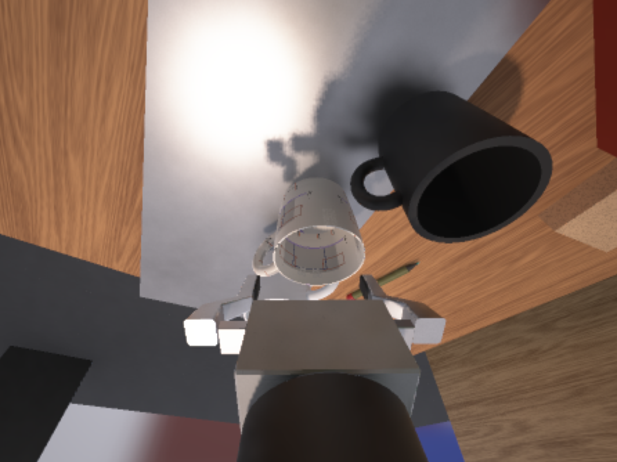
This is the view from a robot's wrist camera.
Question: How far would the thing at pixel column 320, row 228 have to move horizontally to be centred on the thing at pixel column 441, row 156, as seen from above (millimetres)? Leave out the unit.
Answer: 108

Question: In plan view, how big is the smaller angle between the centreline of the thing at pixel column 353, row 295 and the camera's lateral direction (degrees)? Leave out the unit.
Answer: 45

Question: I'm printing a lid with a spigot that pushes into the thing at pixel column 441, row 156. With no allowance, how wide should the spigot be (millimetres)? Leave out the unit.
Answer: 63

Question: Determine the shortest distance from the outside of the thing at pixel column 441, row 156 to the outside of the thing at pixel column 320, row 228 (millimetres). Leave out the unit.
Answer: 16

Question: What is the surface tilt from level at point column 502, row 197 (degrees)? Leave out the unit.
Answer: 89

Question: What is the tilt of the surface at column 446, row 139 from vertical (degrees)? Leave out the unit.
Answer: 1

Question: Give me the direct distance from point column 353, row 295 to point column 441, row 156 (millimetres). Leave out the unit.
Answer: 252

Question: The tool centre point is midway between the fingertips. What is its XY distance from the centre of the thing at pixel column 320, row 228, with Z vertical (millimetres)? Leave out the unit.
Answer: 14

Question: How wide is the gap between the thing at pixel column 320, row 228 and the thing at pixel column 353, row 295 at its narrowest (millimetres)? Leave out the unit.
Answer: 112

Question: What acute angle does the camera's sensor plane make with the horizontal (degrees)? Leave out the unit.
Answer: 43

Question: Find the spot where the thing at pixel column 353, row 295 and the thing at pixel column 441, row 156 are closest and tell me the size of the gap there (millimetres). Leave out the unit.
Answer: 121

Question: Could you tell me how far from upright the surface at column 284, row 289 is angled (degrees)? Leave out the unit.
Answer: 2

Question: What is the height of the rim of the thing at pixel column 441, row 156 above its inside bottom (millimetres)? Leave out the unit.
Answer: 75

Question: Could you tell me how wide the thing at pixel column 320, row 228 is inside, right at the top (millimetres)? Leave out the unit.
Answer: 70

